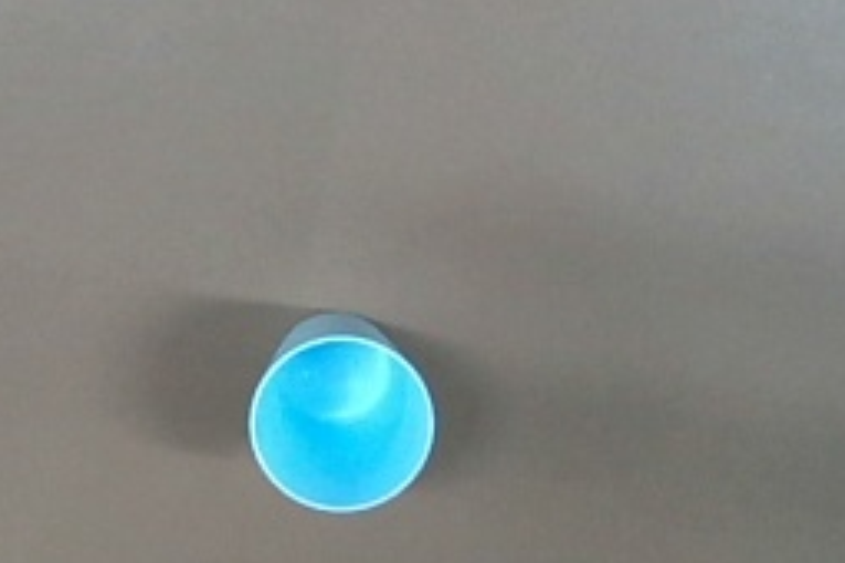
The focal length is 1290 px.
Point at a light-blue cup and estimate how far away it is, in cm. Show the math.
Position in the image: (342, 415)
Edge pixels: (275, 483), (403, 354)
Size in the image = sqrt((403 - 275)**2 + (483 - 354)**2) = 182 px
Real size ~ 8.6 cm
Depth = focal length * real size / size in the image = 1290 * 8.6 / 182 = 61.0 cm
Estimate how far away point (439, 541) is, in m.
0.635
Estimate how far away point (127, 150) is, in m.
0.607
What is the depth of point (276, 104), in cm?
60.5
